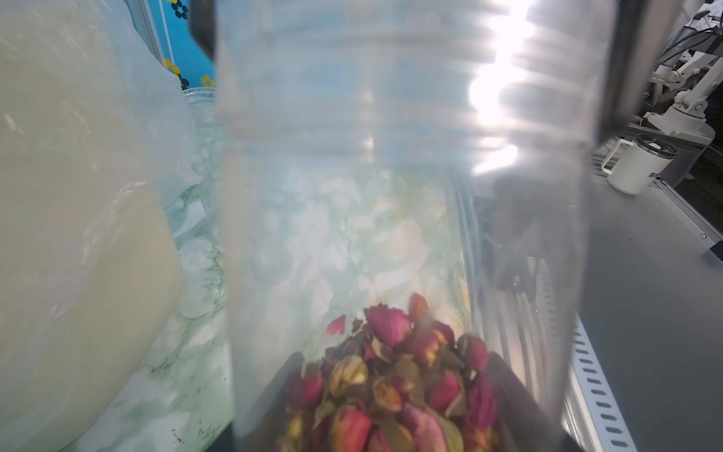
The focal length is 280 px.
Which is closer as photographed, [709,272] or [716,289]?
[716,289]

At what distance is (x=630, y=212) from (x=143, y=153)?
848mm

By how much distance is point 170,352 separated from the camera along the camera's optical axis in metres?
0.308

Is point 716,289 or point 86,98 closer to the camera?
point 86,98

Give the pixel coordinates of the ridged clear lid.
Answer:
[408, 58]

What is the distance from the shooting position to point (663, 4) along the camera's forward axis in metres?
0.048

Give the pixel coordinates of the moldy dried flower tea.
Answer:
(391, 392)

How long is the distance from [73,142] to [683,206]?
106.8 centimetres

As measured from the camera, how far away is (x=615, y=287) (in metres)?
0.427

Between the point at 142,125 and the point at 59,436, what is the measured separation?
0.766 ft

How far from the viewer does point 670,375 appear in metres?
0.337

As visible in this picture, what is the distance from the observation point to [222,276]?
0.370 metres

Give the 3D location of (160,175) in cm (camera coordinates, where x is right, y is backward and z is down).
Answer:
(-11.8, -18.0, -2.9)

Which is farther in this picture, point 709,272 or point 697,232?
point 697,232

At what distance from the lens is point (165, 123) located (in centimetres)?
18.7

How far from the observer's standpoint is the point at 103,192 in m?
0.152

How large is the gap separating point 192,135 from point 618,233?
71.9 cm

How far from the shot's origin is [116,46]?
0.169m

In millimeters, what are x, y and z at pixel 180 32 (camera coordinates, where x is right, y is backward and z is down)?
(-393, -640, -398)
